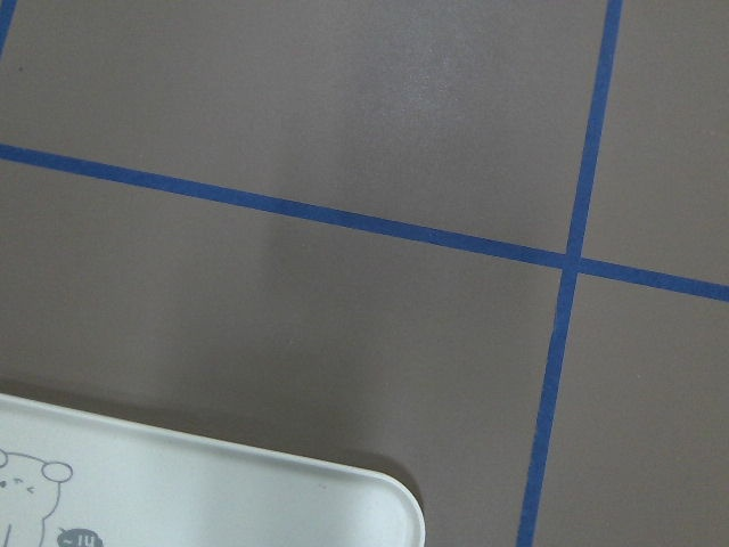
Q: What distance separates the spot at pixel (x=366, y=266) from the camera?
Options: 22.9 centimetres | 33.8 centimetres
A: 33.8 centimetres
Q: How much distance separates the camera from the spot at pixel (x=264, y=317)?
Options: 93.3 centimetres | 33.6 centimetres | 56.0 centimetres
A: 33.6 centimetres
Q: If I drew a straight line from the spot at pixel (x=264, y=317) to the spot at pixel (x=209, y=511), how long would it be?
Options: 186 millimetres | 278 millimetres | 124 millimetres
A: 124 millimetres
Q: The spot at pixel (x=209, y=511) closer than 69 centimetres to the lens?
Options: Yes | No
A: Yes
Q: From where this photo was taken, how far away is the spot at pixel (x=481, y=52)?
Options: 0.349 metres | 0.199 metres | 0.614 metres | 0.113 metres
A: 0.349 metres
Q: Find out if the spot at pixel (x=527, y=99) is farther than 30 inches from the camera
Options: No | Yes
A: No
